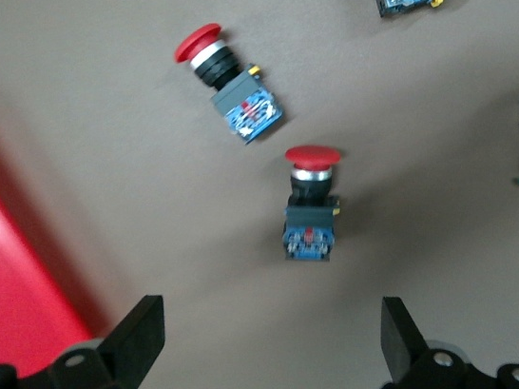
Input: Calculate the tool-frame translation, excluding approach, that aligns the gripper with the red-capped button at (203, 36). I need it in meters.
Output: The gripper should go 0.05 meters left and 0.14 meters up.
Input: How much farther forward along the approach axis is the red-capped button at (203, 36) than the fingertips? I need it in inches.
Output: About 3 inches.
